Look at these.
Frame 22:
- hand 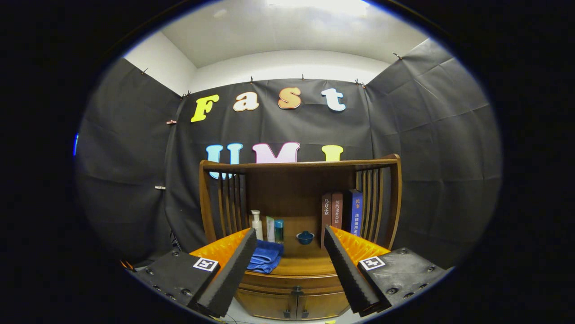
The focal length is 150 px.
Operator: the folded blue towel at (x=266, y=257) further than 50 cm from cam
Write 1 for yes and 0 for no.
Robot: 0
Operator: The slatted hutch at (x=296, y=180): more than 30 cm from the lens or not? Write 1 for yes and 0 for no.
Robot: 1
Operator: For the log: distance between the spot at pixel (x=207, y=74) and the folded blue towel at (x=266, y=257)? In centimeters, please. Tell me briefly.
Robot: approx 229.5 cm
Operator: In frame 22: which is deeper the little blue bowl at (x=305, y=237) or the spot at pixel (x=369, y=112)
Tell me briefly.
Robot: Farther: the spot at pixel (x=369, y=112)
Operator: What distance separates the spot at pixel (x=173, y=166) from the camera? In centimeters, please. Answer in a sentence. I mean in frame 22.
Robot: It's roughly 100.9 cm from the lens.
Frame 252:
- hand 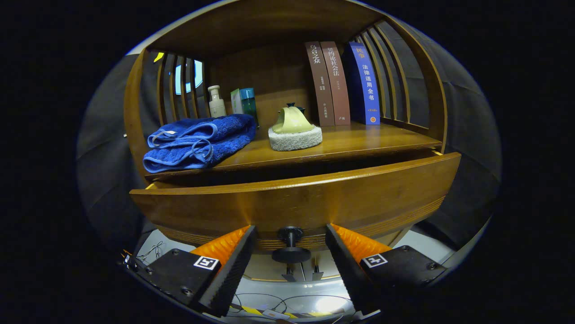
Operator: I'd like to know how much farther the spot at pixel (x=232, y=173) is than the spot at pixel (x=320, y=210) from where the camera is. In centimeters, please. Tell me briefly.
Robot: Around 4.1 cm deeper.
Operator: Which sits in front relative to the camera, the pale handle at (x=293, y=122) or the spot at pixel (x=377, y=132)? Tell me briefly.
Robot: The pale handle at (x=293, y=122), I think.
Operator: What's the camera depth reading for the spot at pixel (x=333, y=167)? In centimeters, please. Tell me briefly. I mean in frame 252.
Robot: About 16.0 cm from the camera.
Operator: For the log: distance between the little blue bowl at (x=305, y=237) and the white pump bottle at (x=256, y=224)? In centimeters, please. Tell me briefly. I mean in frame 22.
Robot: About 21.2 cm apart.
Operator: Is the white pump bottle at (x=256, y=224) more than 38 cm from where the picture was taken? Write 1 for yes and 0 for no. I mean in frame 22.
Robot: 1
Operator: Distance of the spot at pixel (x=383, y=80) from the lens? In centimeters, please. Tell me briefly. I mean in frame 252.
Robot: 25.5 cm or so.
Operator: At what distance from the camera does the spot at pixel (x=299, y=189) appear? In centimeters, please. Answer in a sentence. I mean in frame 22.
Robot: It's roughly 69.0 cm from the lens.
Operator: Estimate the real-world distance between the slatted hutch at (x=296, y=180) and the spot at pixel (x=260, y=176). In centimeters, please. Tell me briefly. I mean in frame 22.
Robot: 18.1 cm
